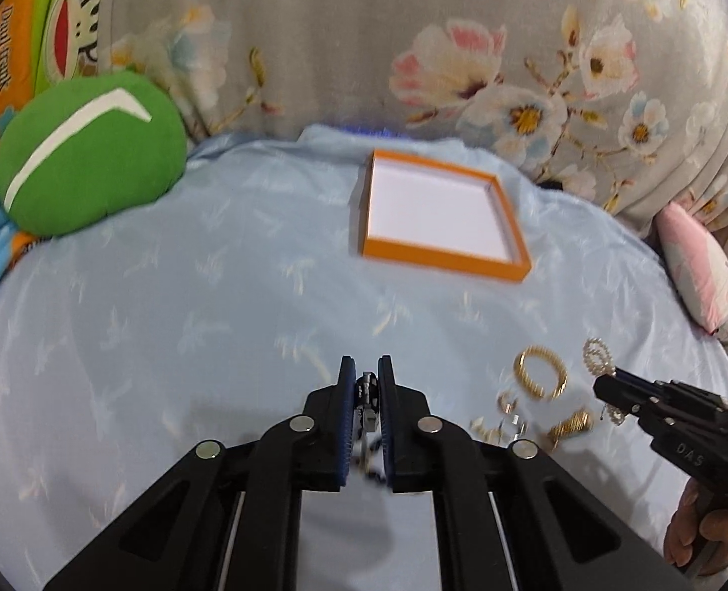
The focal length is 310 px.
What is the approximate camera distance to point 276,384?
21.3cm

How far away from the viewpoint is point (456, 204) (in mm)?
435

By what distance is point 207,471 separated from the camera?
5.5cm

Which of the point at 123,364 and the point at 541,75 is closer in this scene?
the point at 123,364

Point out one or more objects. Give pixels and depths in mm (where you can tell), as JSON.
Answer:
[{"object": "silver watch", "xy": [366, 399]}, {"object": "gold bangle", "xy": [541, 372]}, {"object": "pink pillow", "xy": [699, 274]}, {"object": "green cushion", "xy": [85, 154]}, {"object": "floral blanket", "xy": [416, 59], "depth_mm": 372}]

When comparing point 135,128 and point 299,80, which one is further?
point 299,80

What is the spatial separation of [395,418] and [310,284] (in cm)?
22.2

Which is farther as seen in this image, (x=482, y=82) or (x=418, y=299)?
(x=482, y=82)

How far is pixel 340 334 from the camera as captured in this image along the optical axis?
0.843 ft

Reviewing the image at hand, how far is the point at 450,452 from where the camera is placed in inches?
2.54

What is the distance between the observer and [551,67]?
13.51 inches

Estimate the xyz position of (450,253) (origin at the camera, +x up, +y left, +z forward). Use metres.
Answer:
(0.046, -0.095, 0.328)

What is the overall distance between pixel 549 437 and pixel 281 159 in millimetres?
495

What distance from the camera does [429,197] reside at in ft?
1.420

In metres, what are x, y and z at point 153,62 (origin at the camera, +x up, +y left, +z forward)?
(0.401, 0.371, 0.323)

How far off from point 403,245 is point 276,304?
0.477ft

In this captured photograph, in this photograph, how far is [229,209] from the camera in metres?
0.345

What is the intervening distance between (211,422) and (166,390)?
0.148ft
